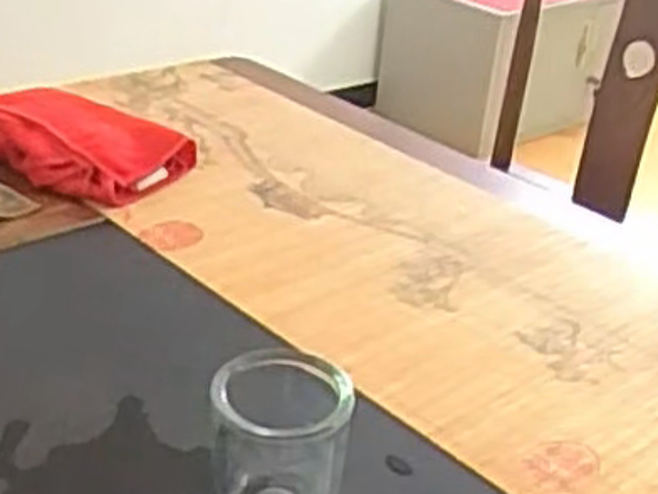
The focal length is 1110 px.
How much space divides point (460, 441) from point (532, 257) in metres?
0.251

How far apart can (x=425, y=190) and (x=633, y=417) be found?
336 millimetres

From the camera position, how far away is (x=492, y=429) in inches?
26.48

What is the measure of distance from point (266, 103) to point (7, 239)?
361 mm

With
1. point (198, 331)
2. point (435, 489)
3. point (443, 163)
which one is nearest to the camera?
point (435, 489)

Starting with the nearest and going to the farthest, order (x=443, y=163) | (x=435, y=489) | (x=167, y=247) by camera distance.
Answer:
(x=435, y=489)
(x=167, y=247)
(x=443, y=163)

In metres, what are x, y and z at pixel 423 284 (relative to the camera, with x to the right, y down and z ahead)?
(0.070, 0.028, 0.819)

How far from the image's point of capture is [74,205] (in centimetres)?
88.5

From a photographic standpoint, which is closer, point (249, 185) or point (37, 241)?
point (37, 241)

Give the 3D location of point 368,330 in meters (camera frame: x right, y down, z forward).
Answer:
(0.027, 0.057, 0.759)

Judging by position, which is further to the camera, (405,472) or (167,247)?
(167,247)

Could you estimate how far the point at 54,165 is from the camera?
2.911 ft

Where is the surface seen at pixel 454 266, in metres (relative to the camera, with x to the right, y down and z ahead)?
(0.095, 0.015, 0.847)

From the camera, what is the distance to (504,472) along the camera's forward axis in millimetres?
638

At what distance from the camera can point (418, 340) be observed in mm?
755

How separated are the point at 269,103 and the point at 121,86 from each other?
0.152 metres

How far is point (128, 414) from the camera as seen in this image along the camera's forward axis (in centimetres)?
66.6

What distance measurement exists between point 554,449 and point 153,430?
0.779ft

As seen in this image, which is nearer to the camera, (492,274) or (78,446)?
(78,446)

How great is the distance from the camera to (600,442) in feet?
2.202

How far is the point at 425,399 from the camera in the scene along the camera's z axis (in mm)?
692

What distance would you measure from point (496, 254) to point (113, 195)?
31.0 centimetres

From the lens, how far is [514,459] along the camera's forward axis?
25.50 inches
